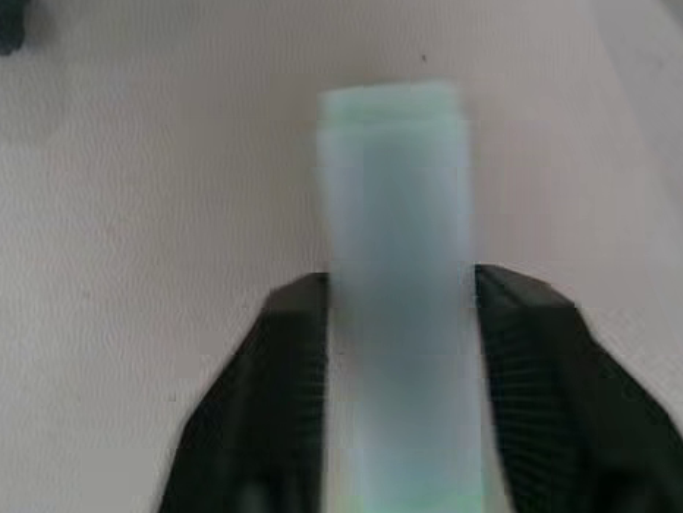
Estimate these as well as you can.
the point at (2,116) range from camera (inches): 3.9
depth of the point at (352,415) (inches): 3.8
the point at (113,235) distance to camera (inches): 4.1
estimated depth of the point at (12,415) (inches): 4.3
3D distance between the point at (663,109) and the point at (113,235) (inches): 4.1
the point at (661,40) → the point at (2,116) length (inches): 4.6
the point at (663,109) depth estimate (inches): 4.1
